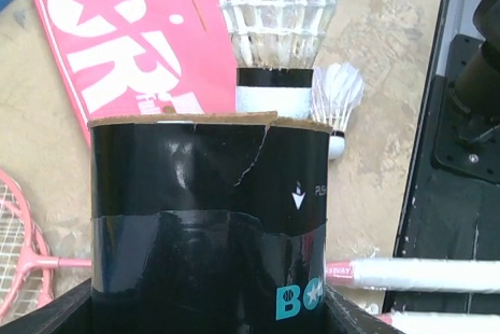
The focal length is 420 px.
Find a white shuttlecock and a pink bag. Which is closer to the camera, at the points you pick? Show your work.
White shuttlecock: at (338, 83), depth ≈ 38.7 cm
Pink bag: at (134, 22), depth ≈ 44.6 cm
Depths: 38.7 < 44.6
Closer: white shuttlecock
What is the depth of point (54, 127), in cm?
40.0
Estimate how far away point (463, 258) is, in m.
0.367
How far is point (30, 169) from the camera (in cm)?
37.8
